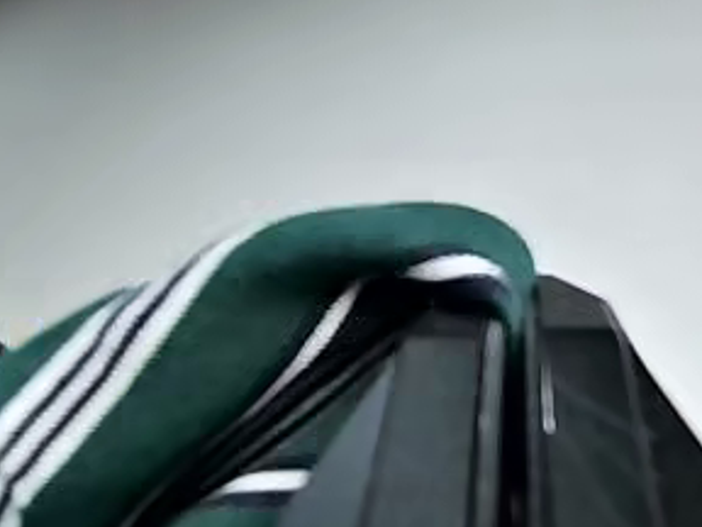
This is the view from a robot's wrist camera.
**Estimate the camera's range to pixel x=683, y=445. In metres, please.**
0.063 m

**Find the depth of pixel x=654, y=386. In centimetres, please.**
6.8 cm

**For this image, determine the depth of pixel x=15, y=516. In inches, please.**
3.9 in

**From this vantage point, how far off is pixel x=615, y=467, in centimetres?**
6.1 cm

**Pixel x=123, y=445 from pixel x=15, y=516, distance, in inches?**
0.7 in

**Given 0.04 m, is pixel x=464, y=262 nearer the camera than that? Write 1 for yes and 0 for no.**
0

